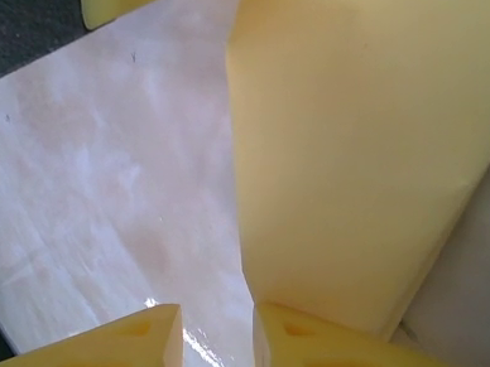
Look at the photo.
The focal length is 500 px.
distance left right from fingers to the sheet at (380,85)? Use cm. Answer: 2.4 cm right
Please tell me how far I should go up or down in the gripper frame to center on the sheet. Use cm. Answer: 4.8 cm up
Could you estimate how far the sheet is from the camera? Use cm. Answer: about 7.3 cm
